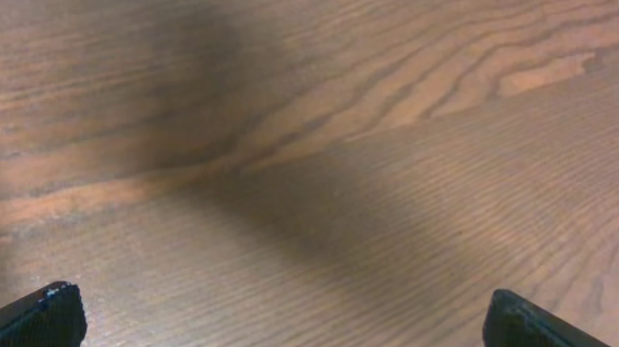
| depth of the surface at [567, 142] | 36.6 centimetres |
| depth at the surface at [492, 157] | 34.0 centimetres |
| lens-to-surface at [433, 0] distance | 36.0 centimetres |
| the surface at [379, 32] observed depth | 33.6 centimetres |
| the surface at [209, 56] distance from viewpoint | 28.7 centimetres |
